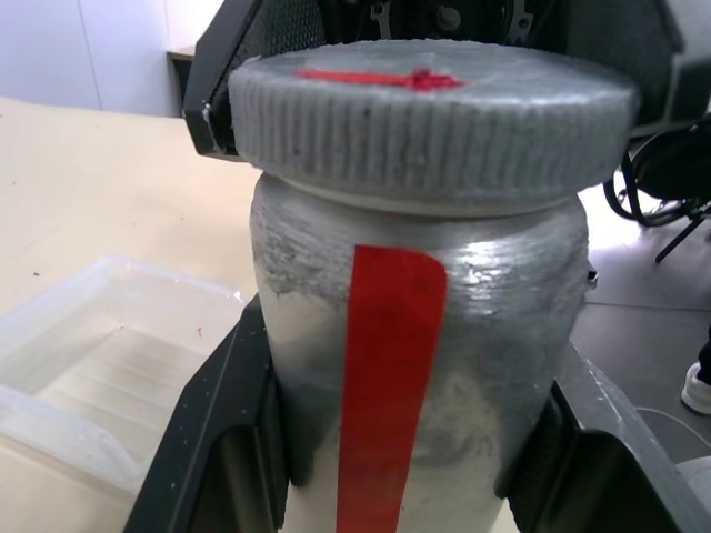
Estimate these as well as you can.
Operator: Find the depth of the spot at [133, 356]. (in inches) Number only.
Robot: 10.8
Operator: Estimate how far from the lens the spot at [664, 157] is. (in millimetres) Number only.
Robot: 247
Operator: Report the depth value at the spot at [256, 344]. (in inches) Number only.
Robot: 2.7
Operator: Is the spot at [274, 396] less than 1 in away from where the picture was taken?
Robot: no
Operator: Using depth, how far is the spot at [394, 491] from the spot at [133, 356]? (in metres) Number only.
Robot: 0.258
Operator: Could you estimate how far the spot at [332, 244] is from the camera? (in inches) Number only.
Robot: 2.1
